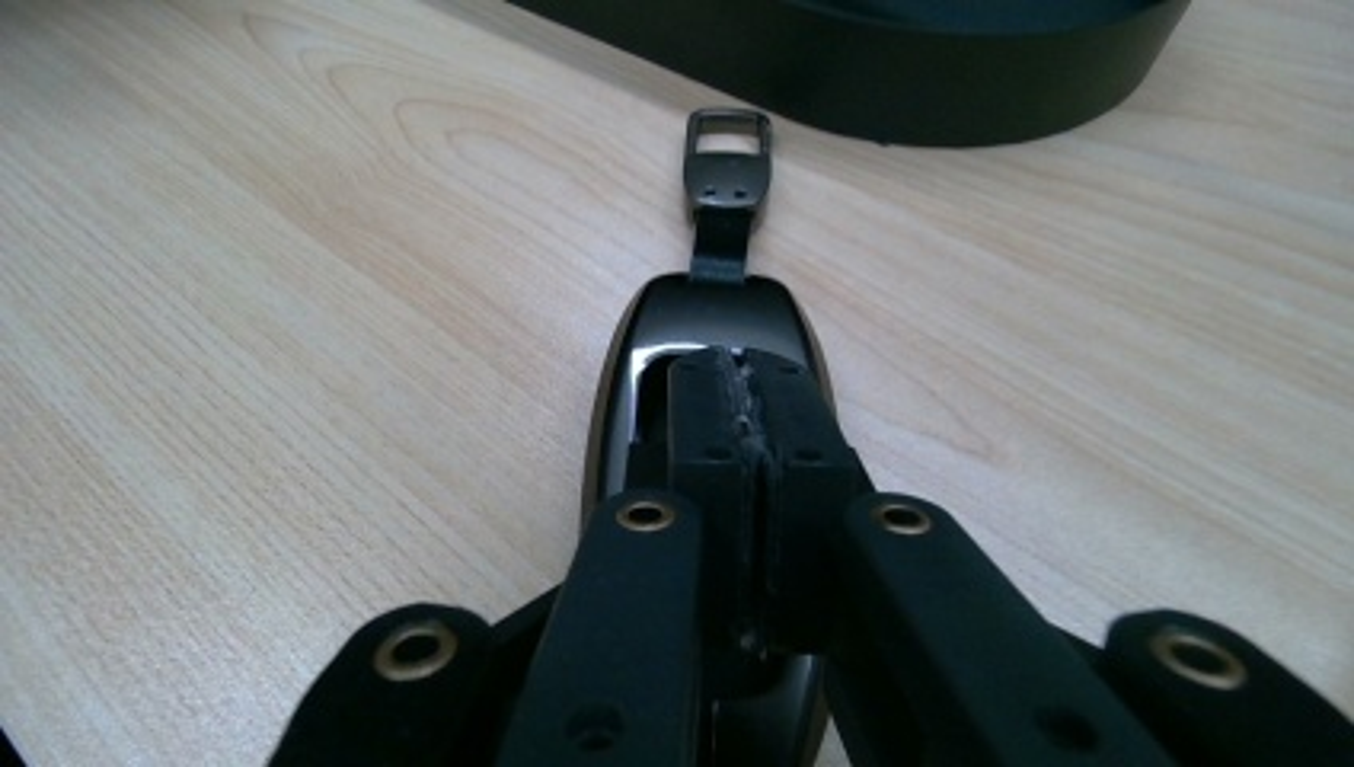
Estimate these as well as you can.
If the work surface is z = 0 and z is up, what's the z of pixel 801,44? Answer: It's 0.8 inches up.
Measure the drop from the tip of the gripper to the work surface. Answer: The drop is 0.6 inches.
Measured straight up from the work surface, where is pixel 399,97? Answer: It's 0.0 inches up.
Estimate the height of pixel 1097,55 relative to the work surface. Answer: Its height is 0.9 inches.
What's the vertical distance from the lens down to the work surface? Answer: The camera is at 4.5 inches.
